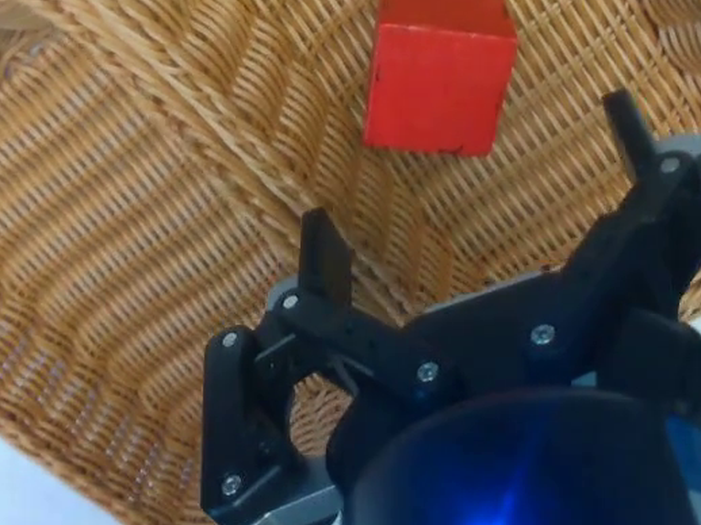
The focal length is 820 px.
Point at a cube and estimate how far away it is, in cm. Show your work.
Position in the image: (437, 69)
Edges: (370, 62), (509, 79)
Apparent size = √((509 − 370)² + (79 − 62)²) = 140 px
Physical size ≈ 5.2 cm
Depth = focal length × physical size / apparent size = 820 × 5.2 / 140 = 30.5 cm
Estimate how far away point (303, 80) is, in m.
0.356
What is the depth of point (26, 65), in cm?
36.3
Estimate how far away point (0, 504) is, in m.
0.536
